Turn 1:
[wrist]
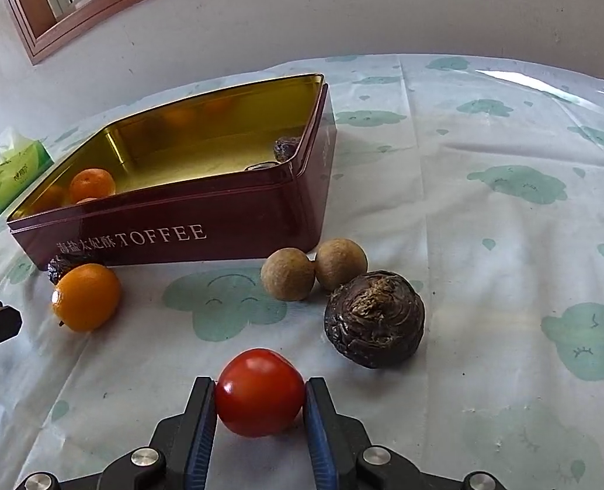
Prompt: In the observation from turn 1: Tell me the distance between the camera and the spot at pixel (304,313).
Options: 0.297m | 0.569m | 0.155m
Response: 0.155m

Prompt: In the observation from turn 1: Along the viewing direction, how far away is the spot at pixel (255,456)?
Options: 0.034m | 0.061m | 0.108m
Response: 0.108m

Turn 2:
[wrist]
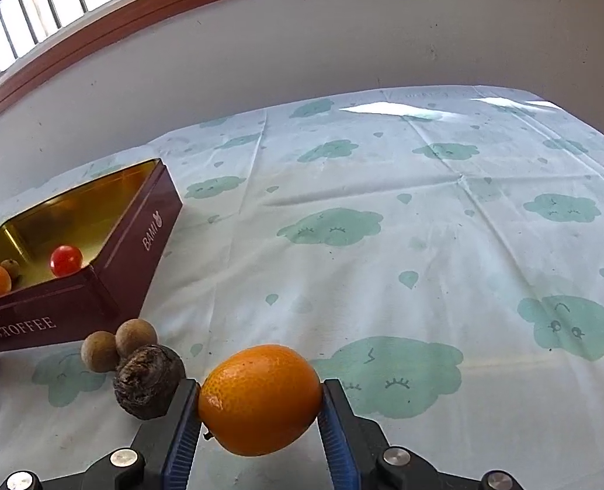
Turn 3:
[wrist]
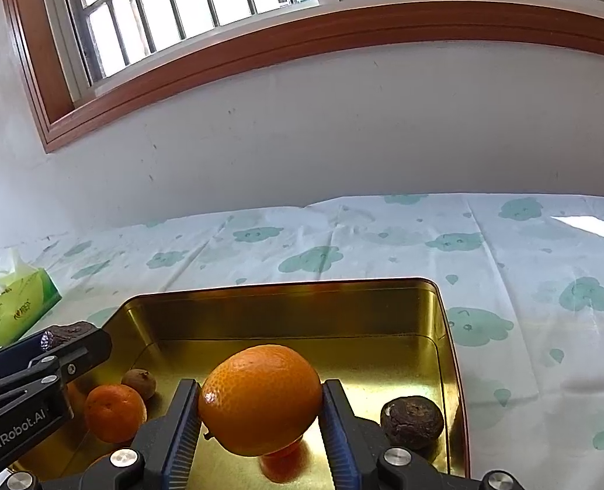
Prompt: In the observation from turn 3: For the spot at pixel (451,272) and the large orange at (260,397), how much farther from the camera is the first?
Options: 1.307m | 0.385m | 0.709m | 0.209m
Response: 0.209m

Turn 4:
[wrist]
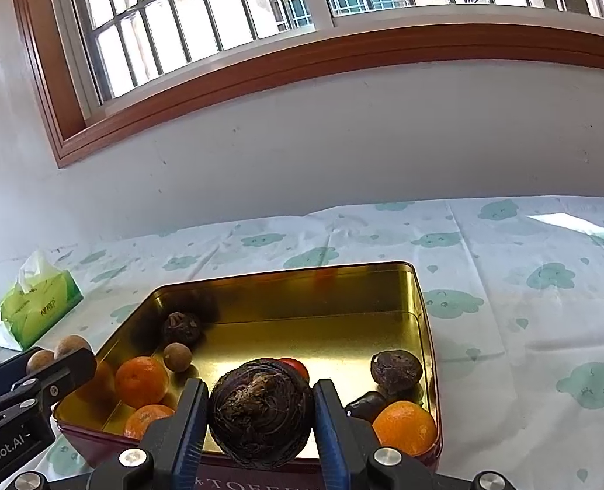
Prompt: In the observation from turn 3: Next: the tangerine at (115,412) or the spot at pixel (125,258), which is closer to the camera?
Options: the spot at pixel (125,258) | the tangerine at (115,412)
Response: the tangerine at (115,412)

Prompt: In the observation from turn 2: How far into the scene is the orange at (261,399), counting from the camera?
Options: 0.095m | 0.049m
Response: 0.095m

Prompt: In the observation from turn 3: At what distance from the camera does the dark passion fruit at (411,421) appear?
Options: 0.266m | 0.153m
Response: 0.153m

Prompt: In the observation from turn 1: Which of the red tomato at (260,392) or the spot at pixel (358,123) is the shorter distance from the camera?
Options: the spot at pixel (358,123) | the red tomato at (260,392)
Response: the red tomato at (260,392)

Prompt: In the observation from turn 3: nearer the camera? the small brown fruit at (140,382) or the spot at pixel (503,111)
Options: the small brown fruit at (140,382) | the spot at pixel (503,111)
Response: the small brown fruit at (140,382)

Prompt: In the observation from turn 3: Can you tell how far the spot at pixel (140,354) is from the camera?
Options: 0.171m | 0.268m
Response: 0.268m

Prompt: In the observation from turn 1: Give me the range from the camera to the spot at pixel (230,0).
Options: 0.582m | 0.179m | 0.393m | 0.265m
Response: 0.582m

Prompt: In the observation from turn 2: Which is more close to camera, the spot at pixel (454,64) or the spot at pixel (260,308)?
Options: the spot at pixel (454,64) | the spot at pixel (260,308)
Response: the spot at pixel (260,308)

